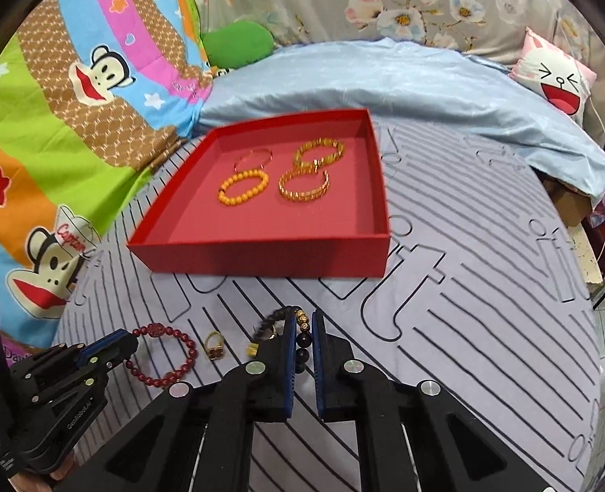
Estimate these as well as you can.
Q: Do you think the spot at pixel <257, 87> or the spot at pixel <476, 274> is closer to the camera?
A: The spot at pixel <476, 274>.
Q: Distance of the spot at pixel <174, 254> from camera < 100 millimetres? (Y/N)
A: N.
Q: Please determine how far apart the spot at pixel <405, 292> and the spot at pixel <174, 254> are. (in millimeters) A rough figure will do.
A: 197 millimetres.
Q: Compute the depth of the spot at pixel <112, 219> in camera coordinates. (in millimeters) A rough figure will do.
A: 378 millimetres.
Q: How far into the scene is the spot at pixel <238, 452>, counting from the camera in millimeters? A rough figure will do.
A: 42 millimetres.
